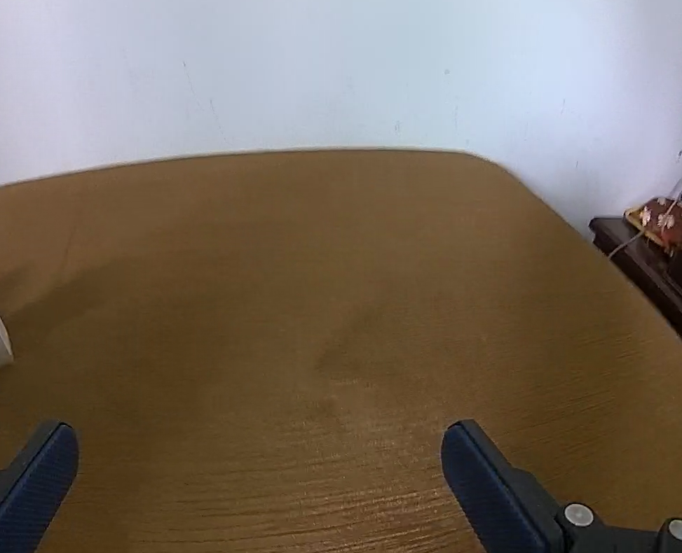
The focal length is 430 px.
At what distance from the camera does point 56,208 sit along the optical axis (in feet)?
1.06

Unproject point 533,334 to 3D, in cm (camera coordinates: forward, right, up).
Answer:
(24.9, 12.2, -3.5)

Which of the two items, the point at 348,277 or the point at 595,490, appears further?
the point at 348,277

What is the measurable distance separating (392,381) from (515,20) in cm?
50.5

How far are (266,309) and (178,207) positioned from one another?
0.451ft

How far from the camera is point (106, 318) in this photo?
0.23 metres

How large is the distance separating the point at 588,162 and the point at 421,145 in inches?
12.94

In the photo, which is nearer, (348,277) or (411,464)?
(411,464)

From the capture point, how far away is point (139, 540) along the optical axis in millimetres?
137

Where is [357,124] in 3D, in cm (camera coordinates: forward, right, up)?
(50.4, 2.5, 18.5)

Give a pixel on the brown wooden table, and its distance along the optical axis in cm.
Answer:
(333, 348), 22.2 cm

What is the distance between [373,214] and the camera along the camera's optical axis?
32.5cm

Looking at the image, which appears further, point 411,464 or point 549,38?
point 549,38

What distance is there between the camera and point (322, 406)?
0.20m

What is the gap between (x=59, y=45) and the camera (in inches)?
13.41

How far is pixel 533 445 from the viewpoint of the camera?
0.630ft

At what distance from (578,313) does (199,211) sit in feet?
0.94

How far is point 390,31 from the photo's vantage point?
0.44 meters
